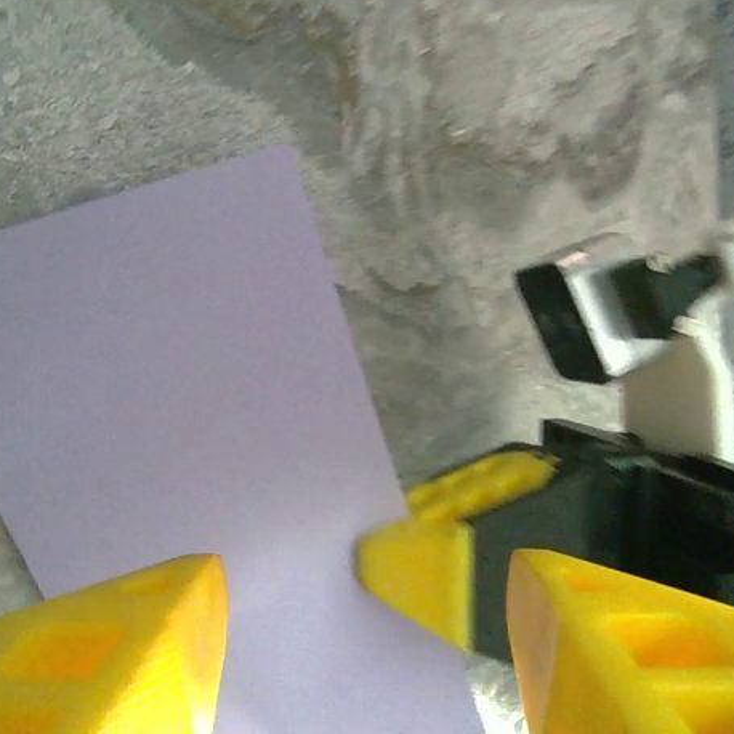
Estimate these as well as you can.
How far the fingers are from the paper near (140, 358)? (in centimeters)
9.7
